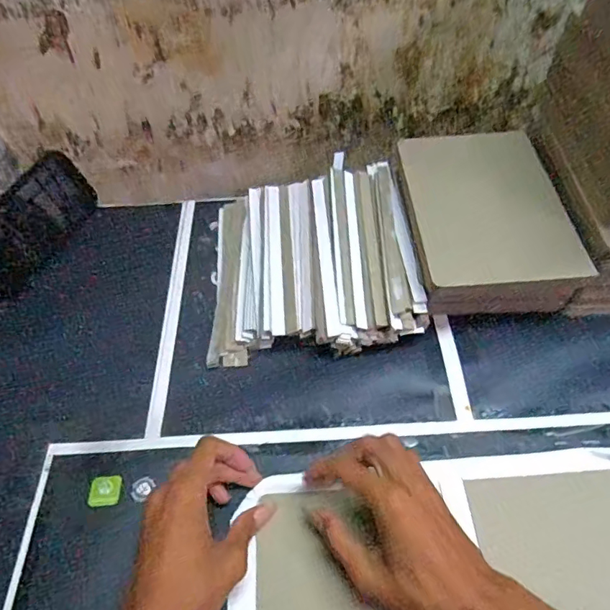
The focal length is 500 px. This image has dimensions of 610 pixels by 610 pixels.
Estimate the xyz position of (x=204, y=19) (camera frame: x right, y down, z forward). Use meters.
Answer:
(-0.110, -0.313, 0.544)

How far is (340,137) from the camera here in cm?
67.4

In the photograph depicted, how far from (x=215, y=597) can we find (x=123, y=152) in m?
0.550

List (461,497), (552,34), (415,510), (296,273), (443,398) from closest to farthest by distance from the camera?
1. (415,510)
2. (461,497)
3. (443,398)
4. (296,273)
5. (552,34)

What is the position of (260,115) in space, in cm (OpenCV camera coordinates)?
(-5.8, -24.5, 64.0)

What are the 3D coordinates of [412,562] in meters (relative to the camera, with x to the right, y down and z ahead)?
(0.069, 0.164, 0.317)

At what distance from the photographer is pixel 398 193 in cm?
56.6

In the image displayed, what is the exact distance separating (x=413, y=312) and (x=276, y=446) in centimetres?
17.9

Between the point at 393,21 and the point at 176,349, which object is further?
the point at 393,21

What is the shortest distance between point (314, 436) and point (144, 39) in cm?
46.7

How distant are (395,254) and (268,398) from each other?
194 millimetres

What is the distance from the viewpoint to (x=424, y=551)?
315 mm

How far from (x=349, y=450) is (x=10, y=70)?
563mm

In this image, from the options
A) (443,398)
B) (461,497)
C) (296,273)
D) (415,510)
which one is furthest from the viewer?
(296,273)

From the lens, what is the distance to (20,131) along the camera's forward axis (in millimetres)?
621

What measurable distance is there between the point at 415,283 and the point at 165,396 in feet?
0.874

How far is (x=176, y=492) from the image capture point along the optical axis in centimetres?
34.2

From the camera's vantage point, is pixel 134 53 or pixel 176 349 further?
pixel 134 53

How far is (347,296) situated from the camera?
0.488m

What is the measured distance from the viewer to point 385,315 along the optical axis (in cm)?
47.1

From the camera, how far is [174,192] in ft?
2.312

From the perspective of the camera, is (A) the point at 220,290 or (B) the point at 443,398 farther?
(A) the point at 220,290

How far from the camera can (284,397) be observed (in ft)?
1.550
